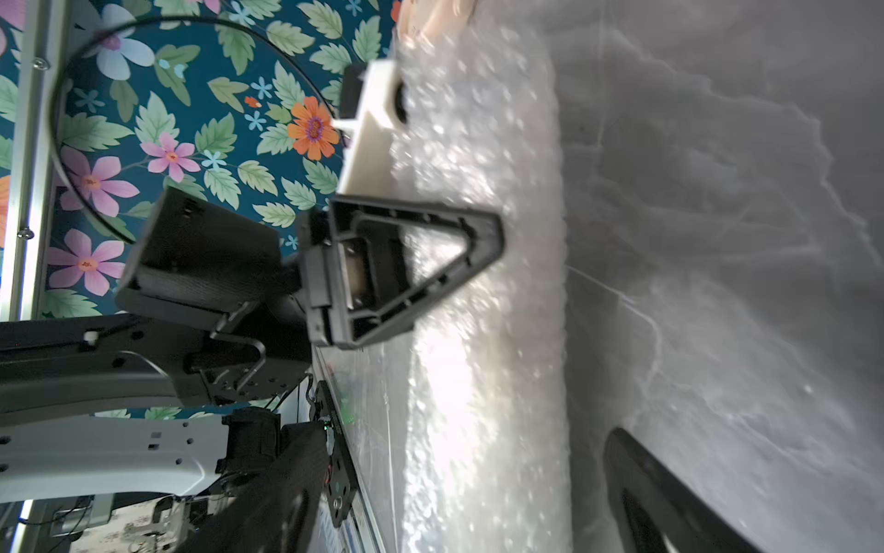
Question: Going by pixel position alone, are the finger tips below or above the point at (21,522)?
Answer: Above.

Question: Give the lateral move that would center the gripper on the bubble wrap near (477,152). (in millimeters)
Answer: Right 8 mm.

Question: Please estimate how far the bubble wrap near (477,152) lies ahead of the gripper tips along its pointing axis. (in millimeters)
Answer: 62 mm.

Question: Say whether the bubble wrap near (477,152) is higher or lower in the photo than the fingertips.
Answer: Higher.

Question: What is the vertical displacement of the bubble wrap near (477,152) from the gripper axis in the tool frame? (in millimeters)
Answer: Up 72 mm.

